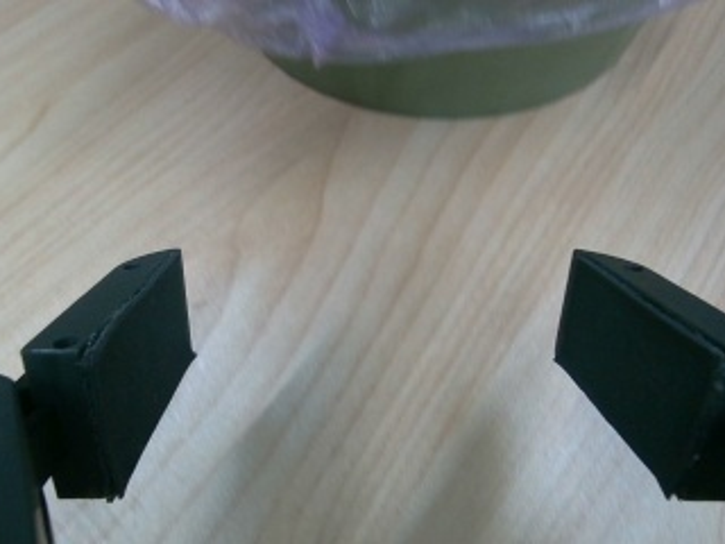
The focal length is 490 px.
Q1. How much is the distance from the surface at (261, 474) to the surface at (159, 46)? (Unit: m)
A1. Around 0.169 m, point to point.

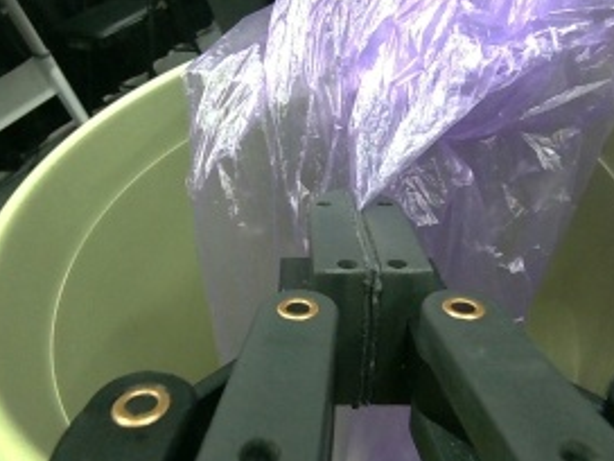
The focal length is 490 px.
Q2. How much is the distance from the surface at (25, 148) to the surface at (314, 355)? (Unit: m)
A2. Around 2.314 m, point to point.

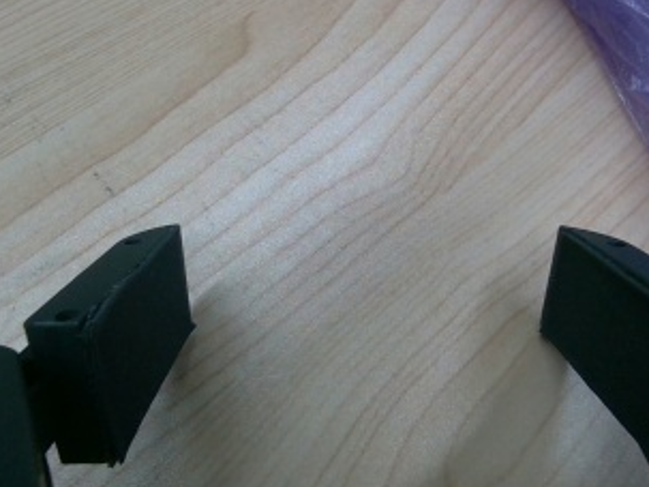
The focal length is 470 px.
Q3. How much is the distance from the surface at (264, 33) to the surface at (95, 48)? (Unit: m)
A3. Around 0.052 m, point to point.

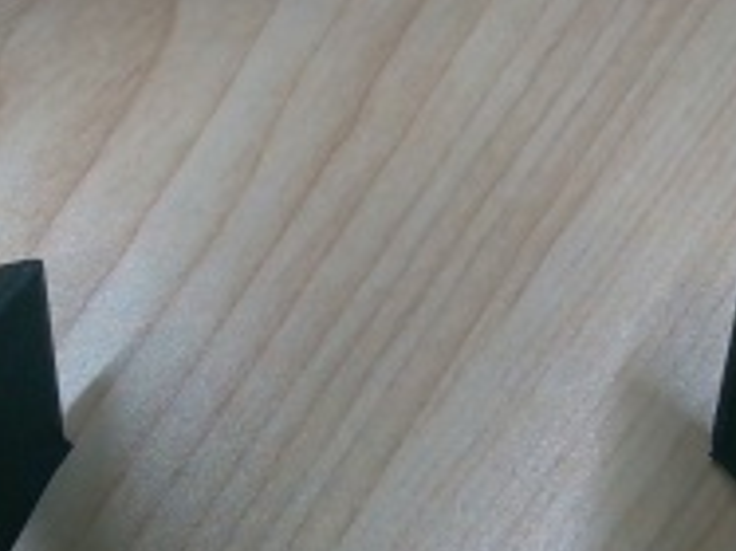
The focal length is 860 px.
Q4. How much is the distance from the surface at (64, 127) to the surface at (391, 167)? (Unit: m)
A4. Around 0.047 m, point to point.

